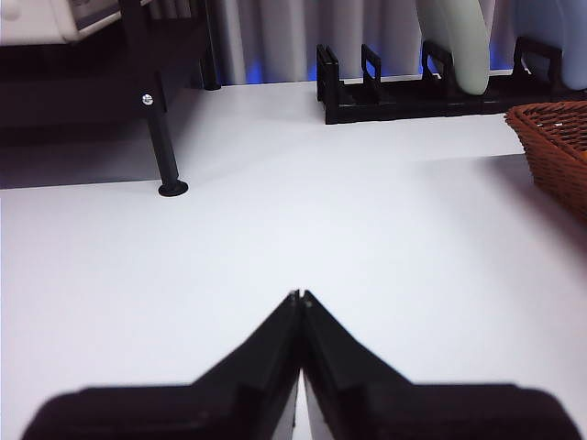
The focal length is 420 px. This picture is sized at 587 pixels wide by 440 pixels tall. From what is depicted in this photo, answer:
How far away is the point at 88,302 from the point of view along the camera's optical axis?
0.285 metres

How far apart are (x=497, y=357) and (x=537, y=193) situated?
20.8cm

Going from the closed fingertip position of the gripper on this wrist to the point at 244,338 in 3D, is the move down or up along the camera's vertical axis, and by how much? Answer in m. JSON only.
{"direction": "down", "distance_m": 0.045}

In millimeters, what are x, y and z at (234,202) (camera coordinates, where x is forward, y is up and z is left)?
(392, 17, 62)

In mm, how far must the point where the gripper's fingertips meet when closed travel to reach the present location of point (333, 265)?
177

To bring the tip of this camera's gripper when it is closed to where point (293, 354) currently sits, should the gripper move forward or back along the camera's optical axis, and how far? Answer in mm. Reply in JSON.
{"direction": "back", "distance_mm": 26}

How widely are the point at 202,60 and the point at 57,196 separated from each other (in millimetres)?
382

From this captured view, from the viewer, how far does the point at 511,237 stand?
1.077 feet

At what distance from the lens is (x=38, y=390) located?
0.228 meters

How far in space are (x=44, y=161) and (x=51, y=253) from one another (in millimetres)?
202

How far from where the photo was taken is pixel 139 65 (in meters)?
0.338

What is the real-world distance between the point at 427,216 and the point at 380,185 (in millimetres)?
66

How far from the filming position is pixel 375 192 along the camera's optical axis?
0.398 metres

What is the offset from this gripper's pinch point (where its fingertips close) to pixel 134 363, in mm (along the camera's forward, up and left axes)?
(108, -55, 95)

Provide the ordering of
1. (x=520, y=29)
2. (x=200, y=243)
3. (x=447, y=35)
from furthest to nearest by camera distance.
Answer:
(x=520, y=29) > (x=447, y=35) > (x=200, y=243)

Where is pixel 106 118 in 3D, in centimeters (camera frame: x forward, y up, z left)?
(35.7, 8.7, 16.5)

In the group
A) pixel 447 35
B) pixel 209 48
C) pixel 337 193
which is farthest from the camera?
pixel 209 48

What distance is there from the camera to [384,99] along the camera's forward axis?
568 mm

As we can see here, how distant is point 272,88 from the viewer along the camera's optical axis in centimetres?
70.7

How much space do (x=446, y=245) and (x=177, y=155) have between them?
32.0 cm

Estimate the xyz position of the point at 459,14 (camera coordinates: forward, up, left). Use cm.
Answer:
(47.6, 23.5, -18.1)

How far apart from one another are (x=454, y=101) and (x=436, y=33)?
0.304 ft

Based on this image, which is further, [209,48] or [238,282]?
[209,48]

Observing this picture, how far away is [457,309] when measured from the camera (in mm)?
267

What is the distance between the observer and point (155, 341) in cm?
25.4

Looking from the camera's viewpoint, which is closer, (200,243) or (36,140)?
(200,243)
